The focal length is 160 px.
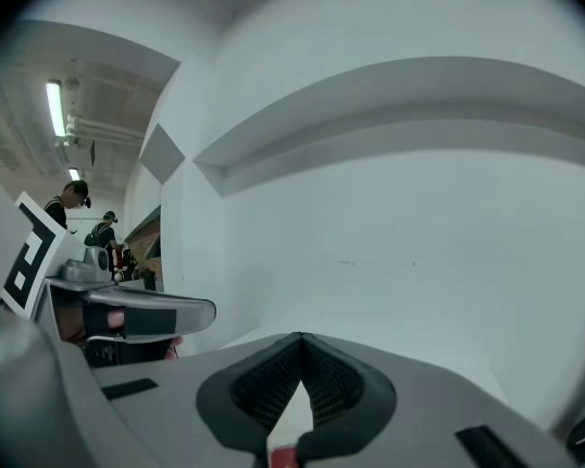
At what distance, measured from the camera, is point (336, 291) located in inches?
17.01

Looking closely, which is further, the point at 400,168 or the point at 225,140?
the point at 225,140

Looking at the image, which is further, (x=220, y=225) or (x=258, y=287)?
(x=220, y=225)

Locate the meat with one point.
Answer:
(284,466)

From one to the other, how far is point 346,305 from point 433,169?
0.420 metres

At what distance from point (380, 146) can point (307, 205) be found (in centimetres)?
26.4

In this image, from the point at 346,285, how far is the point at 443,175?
14.76 inches

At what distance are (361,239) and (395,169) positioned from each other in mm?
203

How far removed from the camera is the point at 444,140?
0.939 ft

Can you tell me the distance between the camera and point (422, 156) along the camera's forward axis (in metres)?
0.320

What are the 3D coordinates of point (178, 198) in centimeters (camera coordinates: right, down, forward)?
(-49.2, -15.9, 64.5)

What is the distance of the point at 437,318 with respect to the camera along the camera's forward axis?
0.912ft

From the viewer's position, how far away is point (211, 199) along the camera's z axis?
2.364ft

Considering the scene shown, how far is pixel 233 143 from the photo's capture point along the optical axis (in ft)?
1.874

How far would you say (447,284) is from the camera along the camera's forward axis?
0.276 meters

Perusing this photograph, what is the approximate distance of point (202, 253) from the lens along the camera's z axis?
2.209 feet

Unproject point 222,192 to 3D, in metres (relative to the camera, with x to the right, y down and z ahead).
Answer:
(-0.335, -0.202, 0.758)

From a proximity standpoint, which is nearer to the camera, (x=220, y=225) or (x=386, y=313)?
(x=386, y=313)
